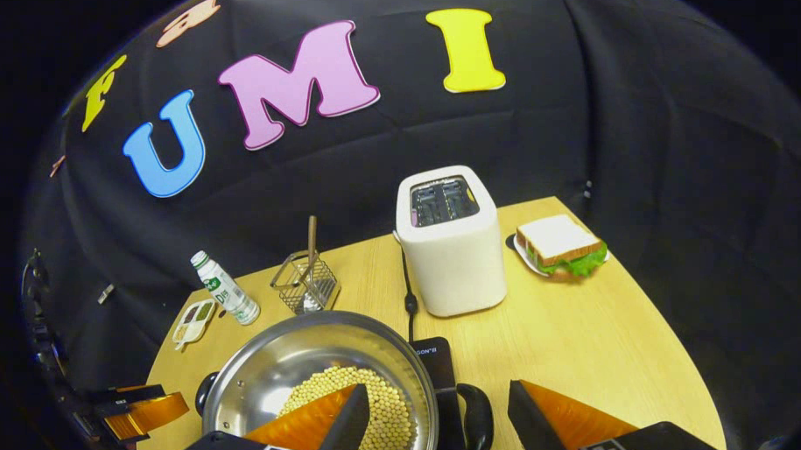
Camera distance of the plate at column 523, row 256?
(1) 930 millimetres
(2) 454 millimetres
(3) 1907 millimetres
2
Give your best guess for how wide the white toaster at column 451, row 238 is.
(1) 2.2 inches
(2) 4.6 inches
2
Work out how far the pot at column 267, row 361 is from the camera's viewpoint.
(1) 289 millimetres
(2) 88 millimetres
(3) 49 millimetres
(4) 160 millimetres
1
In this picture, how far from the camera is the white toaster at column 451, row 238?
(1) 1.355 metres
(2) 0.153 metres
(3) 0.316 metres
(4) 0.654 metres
3
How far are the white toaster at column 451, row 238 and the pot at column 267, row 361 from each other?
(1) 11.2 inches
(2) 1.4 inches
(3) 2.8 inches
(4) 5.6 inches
1
